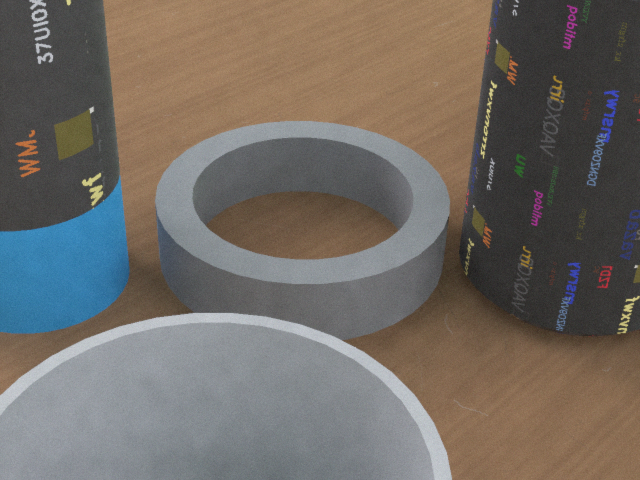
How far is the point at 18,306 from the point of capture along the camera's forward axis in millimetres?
322

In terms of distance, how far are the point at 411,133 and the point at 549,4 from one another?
16.5cm

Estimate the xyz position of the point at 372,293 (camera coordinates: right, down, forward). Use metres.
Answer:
(0.016, 0.017, 0.324)

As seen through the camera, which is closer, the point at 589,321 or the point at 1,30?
the point at 1,30

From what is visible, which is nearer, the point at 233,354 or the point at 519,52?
the point at 233,354

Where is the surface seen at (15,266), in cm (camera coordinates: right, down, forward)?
(-9.2, 0.8, 31.3)

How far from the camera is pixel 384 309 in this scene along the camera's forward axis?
1.086 ft

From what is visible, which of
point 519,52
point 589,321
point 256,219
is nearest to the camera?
point 519,52

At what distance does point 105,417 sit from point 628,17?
164 mm

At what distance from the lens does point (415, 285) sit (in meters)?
0.336

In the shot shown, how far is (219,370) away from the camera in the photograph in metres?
0.213

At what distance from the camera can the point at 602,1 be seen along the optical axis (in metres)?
0.266

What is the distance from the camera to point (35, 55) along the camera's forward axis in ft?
0.909

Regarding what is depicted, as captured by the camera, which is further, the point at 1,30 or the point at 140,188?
the point at 140,188

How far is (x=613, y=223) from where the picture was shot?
30.2cm

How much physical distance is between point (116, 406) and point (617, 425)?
0.528 feet

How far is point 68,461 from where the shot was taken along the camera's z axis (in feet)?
0.671

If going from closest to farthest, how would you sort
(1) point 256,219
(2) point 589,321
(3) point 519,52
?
(3) point 519,52 → (2) point 589,321 → (1) point 256,219

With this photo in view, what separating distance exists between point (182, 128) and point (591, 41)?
0.686ft

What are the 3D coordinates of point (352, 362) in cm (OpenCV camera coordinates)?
(0.6, 2.4, 20.0)

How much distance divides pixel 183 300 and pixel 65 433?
0.464ft

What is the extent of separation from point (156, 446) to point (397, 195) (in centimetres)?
18.0

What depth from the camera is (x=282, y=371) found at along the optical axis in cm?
21.0
